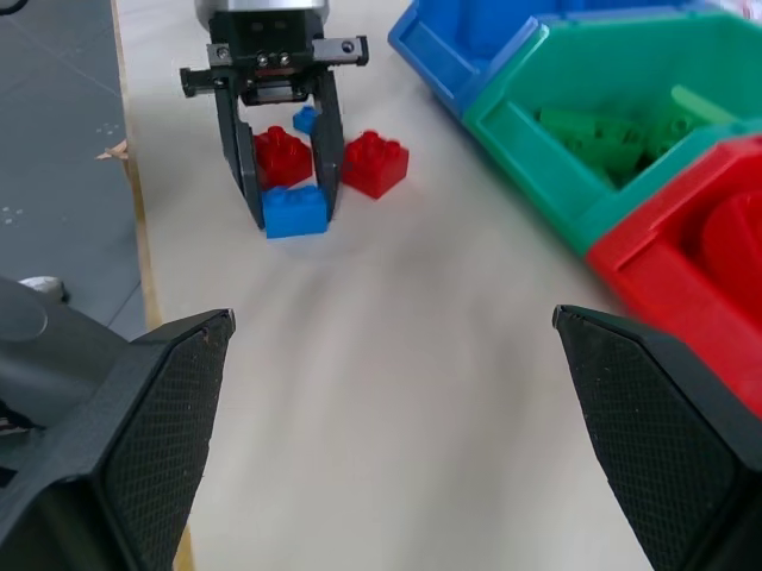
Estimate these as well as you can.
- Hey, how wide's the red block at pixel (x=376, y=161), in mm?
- ~37 millimeters.
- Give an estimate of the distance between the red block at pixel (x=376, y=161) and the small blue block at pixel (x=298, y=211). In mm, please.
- ~53 millimeters.
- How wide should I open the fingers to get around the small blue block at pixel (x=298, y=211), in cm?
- ~3.0 centimeters.
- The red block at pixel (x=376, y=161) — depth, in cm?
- ~25.3 centimeters.
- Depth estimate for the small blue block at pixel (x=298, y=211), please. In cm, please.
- ~23.1 centimeters.
